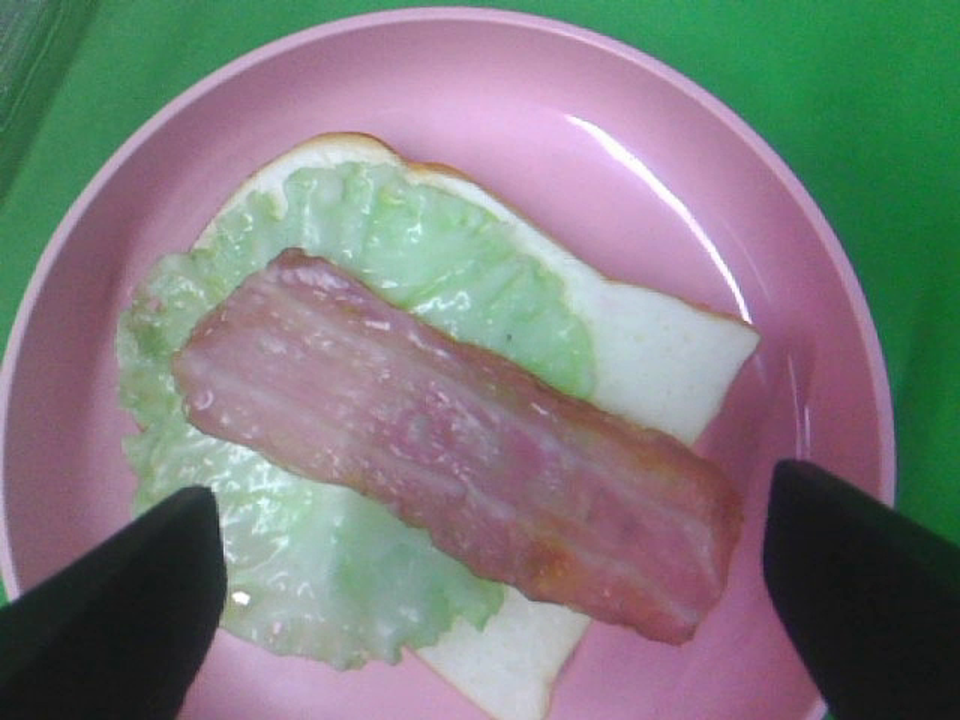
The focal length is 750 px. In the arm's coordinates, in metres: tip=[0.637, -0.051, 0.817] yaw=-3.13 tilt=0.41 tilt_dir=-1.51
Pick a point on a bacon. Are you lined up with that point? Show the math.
Bacon: at (572, 503)
Spot straight below the gripper: (480, 478)
Offset right in the picture ≈ 0.020 m
Offset up in the picture ≈ -0.005 m
Picture right, in the arm's axes = (cos(yaw), sin(yaw)) = (cos(-3.13), sin(-3.13)) = (-1.000, -0.012)
Picture up, in the arm's axes = (-sin(yaw), cos(yaw)) = (0.012, -1.000)
Move = offset right × picture right + offset up × picture up = 0.020 × (-1.000, -0.012) + (-0.005) × (0.012, -1.000) = (-0.020, 0.005) m
Target = tip + move = (0.637, -0.051) + (-0.020, 0.005) = (0.617, -0.046) m
Length of the move = √((-0.020)² + 0.005²) = 0.021 m
Lined up (within 0.02 m)? 0.021 ≥ 0.02, so no
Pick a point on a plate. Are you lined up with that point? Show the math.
Plate: at (594, 138)
Spot straight below the gripper: (480, 478)
Offset right in the picture ≈ 0.030 m
Offset up in the picture ≈ 0.087 m
Picture right, in the arm's axes = (cos(yaw), sin(yaw)) = (cos(-3.13), sin(-3.13)) = (-1.000, -0.012)
Picture up, in the arm's axes = (-sin(yaw), cos(yaw)) = (0.012, -1.000)
Move = offset right × picture right + offset up × picture up = 0.030 × (-1.000, -0.012) + 0.087 × (0.012, -1.000) = (-0.029, -0.087) m
Target = tip + move = (0.637, -0.051) + (-0.029, -0.087) = (0.608, -0.138) m
Length of the move = √((-0.029)² + (-0.087)²) = 0.092 m
Lined up (within 0.02 m)? 0.092 ≥ 0.02, so no
